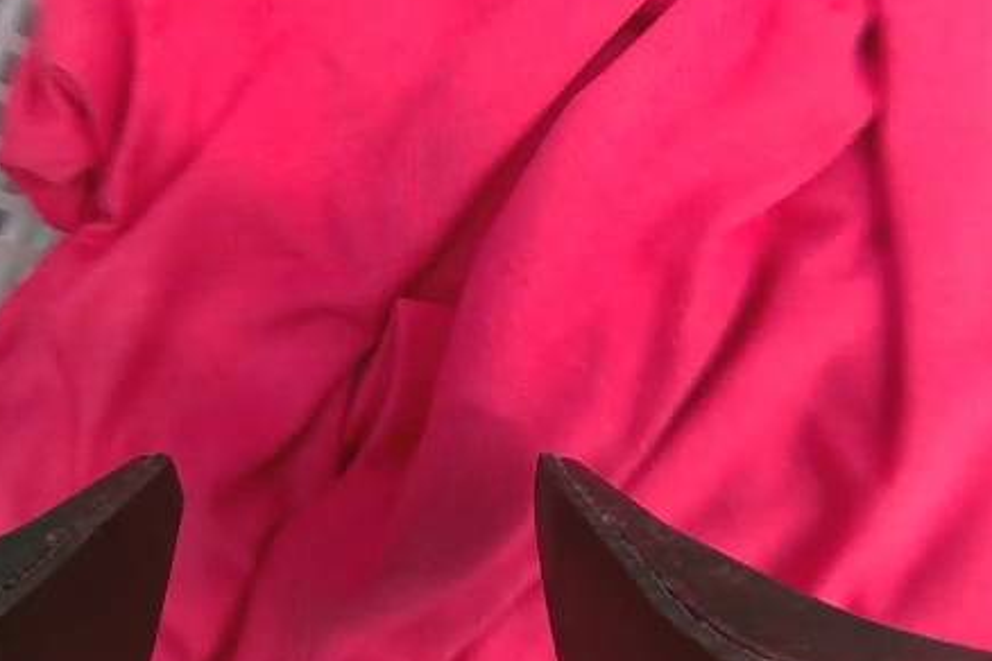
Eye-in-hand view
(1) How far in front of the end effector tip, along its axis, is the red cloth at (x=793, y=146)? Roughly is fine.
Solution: Something like 0.05 m.
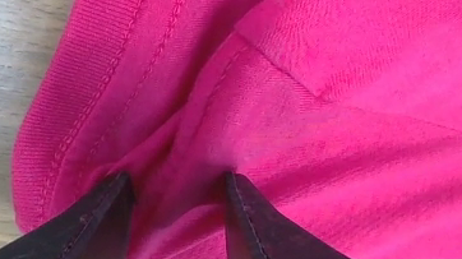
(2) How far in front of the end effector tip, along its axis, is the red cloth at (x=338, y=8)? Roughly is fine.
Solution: Something like 0.02 m.
